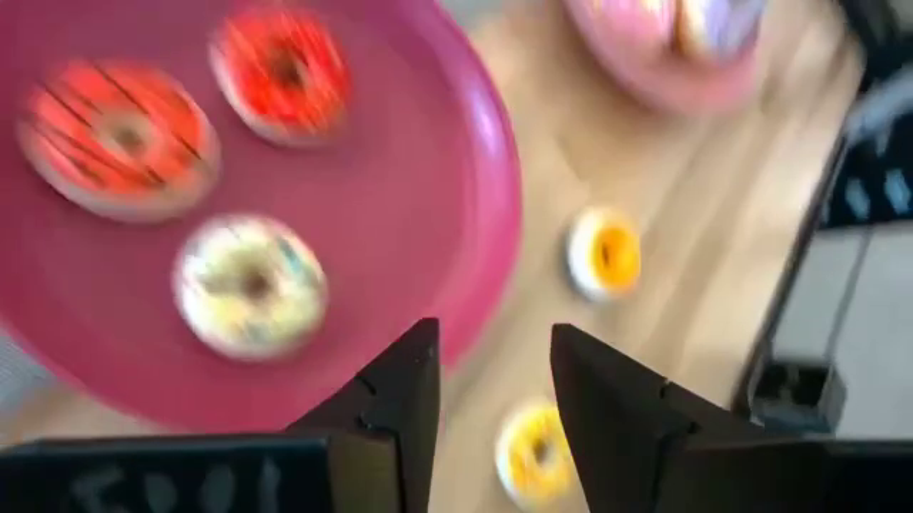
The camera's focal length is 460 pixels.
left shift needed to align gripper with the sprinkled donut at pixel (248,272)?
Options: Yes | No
Yes
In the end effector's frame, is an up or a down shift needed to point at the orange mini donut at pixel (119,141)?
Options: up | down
up
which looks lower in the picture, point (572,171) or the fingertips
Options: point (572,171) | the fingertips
the fingertips
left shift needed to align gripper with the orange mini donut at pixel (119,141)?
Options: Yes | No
Yes
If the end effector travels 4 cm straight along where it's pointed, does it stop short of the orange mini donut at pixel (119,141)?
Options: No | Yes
Yes
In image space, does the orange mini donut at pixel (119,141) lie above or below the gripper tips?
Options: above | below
above
